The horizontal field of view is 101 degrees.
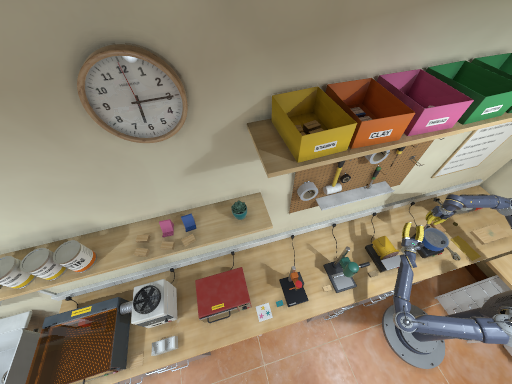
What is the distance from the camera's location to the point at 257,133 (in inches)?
32.65

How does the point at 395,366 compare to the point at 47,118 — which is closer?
the point at 47,118

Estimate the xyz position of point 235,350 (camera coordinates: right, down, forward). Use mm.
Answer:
(-202, 1558, 2085)

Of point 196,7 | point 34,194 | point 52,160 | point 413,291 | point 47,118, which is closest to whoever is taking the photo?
point 196,7

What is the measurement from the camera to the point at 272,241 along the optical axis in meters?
1.78

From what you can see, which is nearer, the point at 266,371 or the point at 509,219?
the point at 509,219

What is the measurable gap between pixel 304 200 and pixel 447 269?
4.463ft

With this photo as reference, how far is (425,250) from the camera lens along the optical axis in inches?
65.99

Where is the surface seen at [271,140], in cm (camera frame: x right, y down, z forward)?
(5.8, -19.4, 80.0)

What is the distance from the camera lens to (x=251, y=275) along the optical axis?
168.4 cm

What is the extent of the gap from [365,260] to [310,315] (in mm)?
635

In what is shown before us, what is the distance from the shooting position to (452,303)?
82.88 inches

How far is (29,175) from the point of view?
0.80 meters

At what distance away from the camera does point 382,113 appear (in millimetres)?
823

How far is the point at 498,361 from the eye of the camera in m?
1.96

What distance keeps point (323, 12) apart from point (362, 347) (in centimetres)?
263.1

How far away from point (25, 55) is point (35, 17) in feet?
0.34

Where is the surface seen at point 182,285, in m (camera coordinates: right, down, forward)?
(-0.574, 0.731, 1.658)

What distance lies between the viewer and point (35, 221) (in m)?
0.97

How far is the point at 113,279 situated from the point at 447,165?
104.60 inches

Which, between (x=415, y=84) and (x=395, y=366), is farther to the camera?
(x=395, y=366)

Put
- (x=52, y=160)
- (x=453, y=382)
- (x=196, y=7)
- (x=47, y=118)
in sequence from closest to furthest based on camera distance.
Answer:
1. (x=196, y=7)
2. (x=47, y=118)
3. (x=52, y=160)
4. (x=453, y=382)

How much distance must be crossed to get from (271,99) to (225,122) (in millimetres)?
201
